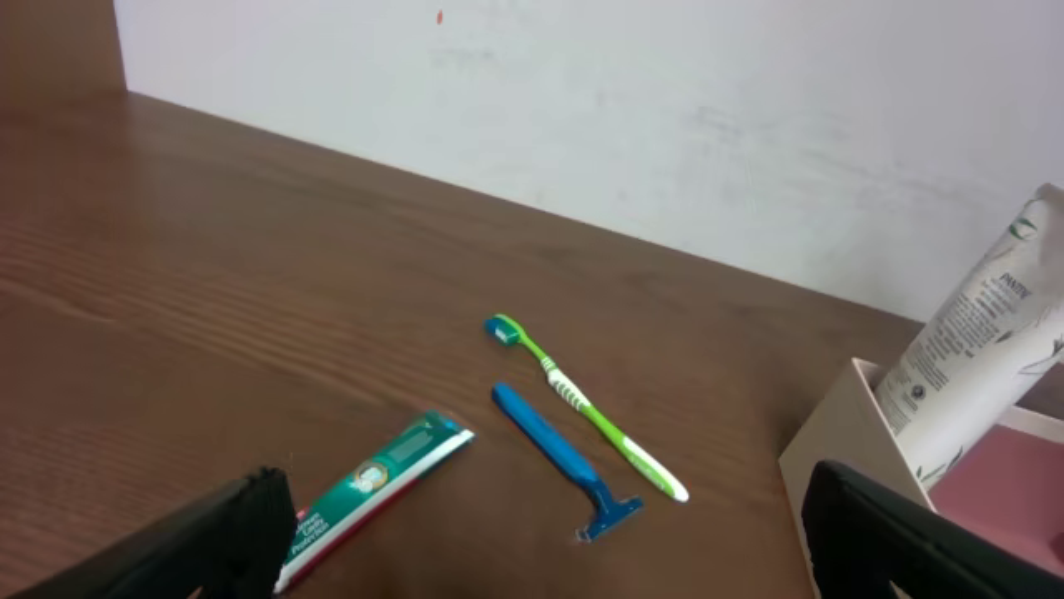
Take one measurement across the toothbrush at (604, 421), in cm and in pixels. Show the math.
True size ≈ 18.2 cm
Edge pixels: (492, 317), (687, 498)
Size in pixels = √((687 − 492)² + (498 − 317)²) = 266 px
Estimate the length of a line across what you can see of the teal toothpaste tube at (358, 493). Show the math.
True size ≈ 2.2 cm
Edge pixels: (345, 477), (375, 513)
Size in pixels = √((375 − 345)² + (513 − 477)²) = 47 px
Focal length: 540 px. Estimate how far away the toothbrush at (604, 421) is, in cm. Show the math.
Depth = focal length × true size / size in pixels = 540 × 18.2 / 266 = 36.9 cm
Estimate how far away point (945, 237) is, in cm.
56.5
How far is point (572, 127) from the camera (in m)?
0.566
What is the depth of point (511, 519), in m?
0.279
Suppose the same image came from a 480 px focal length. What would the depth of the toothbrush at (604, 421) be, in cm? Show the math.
Depth = focal length × true size / size in pixels = 480 × 18.2 / 266 = 32.8 cm
